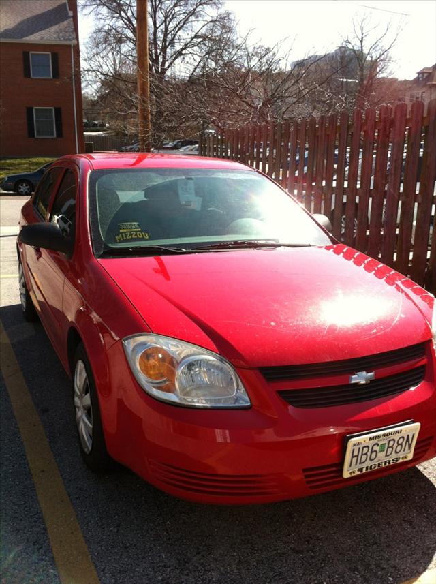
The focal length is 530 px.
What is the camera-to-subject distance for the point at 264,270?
9.10 ft

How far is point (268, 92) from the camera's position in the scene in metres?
11.0

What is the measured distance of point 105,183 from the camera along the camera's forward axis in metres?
3.38

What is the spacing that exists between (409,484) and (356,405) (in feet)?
2.85

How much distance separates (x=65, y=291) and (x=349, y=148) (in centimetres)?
469

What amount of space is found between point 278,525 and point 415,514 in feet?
2.11

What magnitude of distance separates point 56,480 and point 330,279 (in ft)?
5.68

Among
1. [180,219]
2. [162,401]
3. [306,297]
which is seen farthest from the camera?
[180,219]

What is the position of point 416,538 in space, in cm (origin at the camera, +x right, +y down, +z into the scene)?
(86, 107, 231)

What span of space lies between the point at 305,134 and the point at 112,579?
20.1 feet

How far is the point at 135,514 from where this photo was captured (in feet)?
8.04

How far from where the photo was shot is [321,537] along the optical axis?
2.32 meters

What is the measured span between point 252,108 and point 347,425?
374 inches

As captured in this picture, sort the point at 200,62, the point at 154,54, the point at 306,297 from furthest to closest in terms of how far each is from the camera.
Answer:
the point at 154,54 → the point at 200,62 → the point at 306,297

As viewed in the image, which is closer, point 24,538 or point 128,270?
point 24,538

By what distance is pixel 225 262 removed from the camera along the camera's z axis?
9.42 ft

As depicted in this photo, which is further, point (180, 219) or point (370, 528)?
point (180, 219)

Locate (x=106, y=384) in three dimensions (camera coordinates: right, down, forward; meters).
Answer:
(-0.49, 0.40, 2.33)

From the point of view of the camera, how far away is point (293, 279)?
8.75 ft

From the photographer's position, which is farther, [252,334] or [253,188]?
[253,188]

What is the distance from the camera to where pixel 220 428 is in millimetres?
1995

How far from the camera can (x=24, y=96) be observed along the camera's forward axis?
96.0 feet

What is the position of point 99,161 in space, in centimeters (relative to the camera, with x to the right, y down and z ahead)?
(-81, -89, 364)
